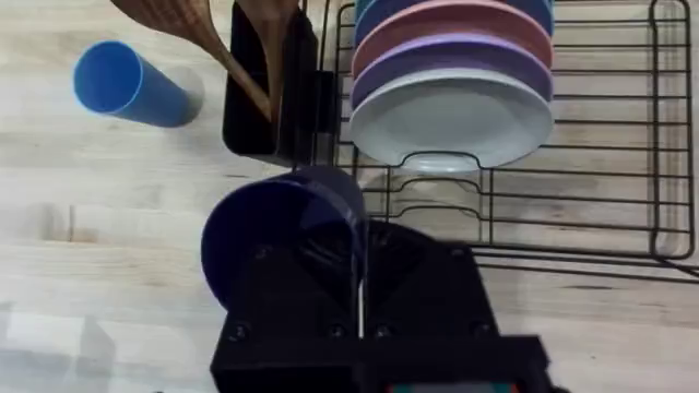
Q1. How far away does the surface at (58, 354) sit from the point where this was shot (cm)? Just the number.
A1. 48.9

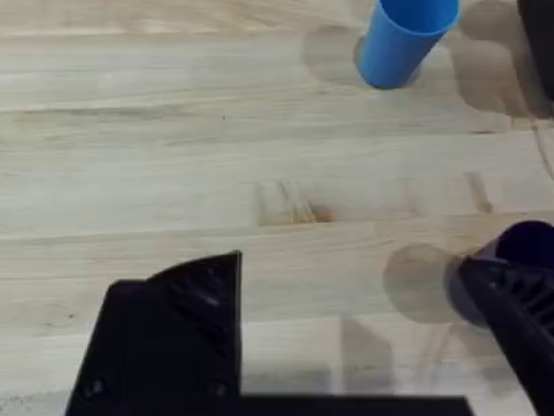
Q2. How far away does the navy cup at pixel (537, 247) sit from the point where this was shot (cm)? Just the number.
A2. 39.5

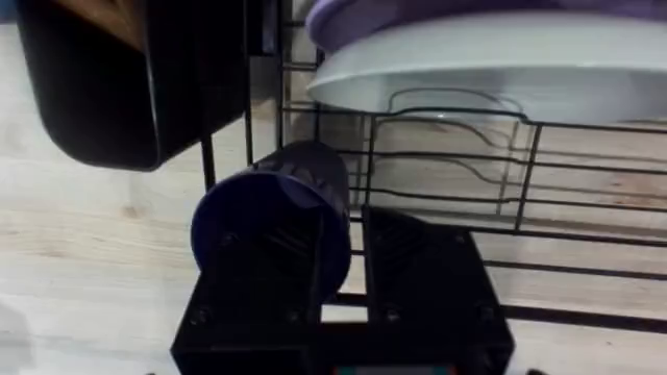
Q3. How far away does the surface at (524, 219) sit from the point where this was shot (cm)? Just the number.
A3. 29.2

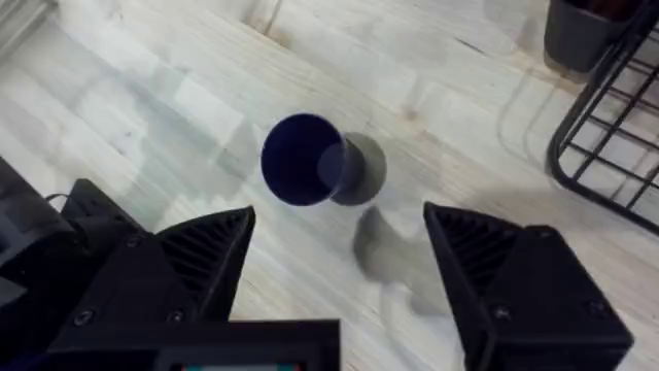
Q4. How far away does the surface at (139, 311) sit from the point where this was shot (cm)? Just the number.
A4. 12.3

